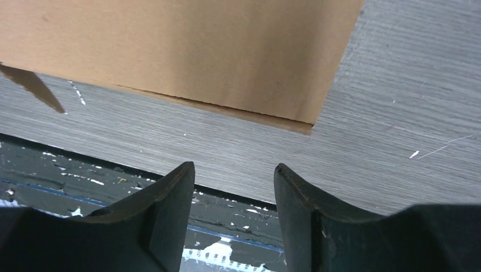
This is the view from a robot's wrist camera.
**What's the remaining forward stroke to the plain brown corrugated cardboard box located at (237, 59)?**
roughly 2.4 centimeters

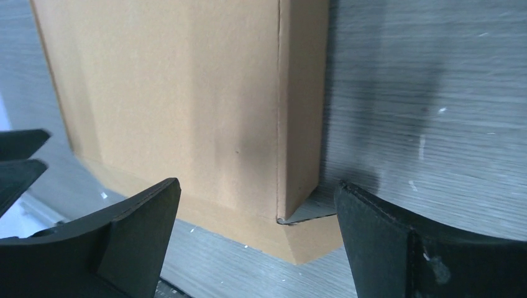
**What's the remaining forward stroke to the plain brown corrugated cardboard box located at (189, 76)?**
roughly 6.3 centimeters

